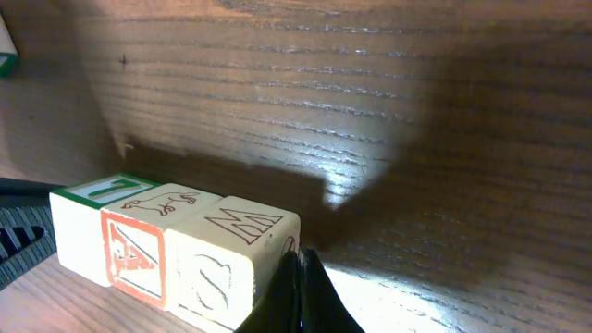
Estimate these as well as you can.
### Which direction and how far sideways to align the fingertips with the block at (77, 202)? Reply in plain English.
Looks like 75 mm left.

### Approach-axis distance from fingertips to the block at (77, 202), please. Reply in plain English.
17 mm.

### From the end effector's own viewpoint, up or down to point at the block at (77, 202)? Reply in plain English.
Up from the camera's view.

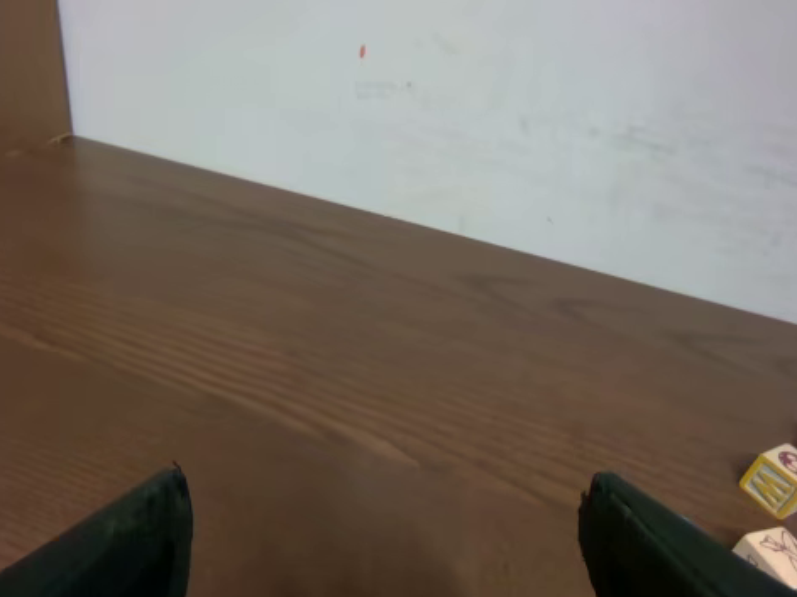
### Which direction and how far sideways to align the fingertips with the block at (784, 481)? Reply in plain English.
Looks like 240 mm right.

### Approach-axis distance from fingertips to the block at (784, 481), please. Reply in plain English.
178 mm.

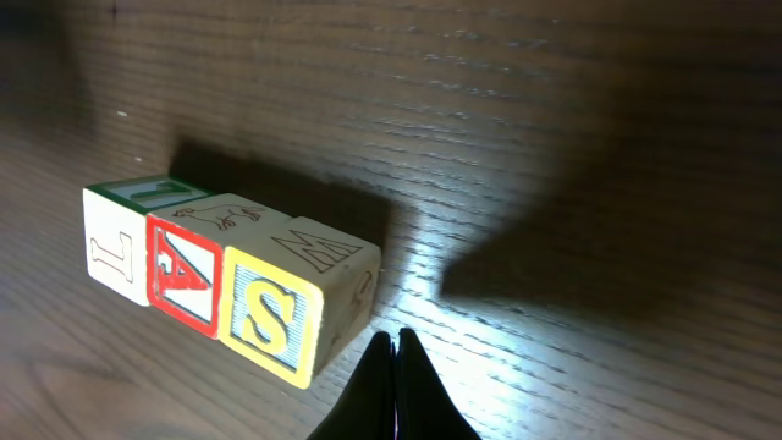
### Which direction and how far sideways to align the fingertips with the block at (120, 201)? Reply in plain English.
Looks like 76 mm left.

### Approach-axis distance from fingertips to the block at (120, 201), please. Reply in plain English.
31 mm.

